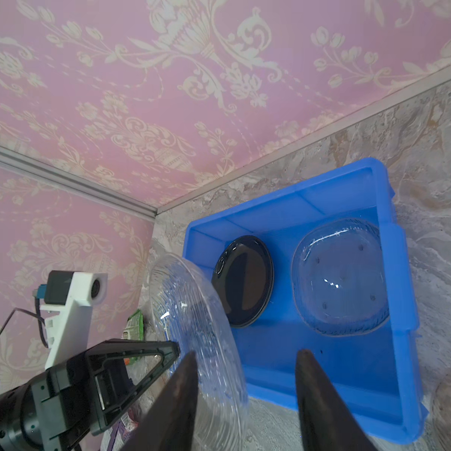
To get the black plate at (242, 279) over to the blue plastic bin at (370, 363), would it have to go right or left in the image?
right
Relative to where the black plate at (242, 279) is in the frame, is the blue plastic bin at (370, 363) up or down?
down
Would carrying the black plate at (242, 279) to the blue plastic bin at (370, 363) move it farther from the camera or closer to the camera?
closer
